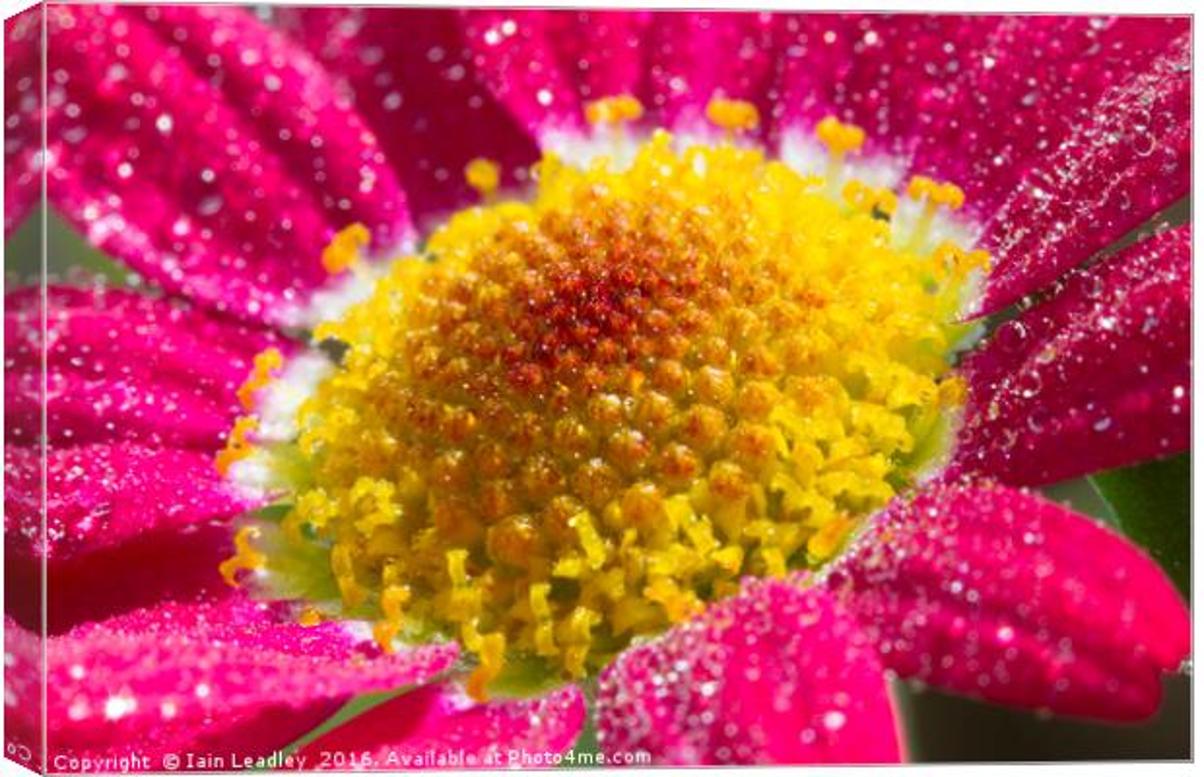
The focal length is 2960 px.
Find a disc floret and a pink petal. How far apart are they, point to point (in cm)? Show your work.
Disc floret: pixel (618, 406), depth ~ 6.9 cm
Pink petal: pixel (1014, 603), depth ~ 6.3 cm
Difference in the image plane ~ 0.9 cm
Depth difference = 6.9 - 6.3 = 0.6 cm
Total distance = sqrt(difference in the image plane**2 + depth difference**2) = sqrt(0.9**2 + 0.6**2) = 1.1 cm
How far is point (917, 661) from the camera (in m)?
0.062
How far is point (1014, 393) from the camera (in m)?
0.067
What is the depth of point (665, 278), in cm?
7.0
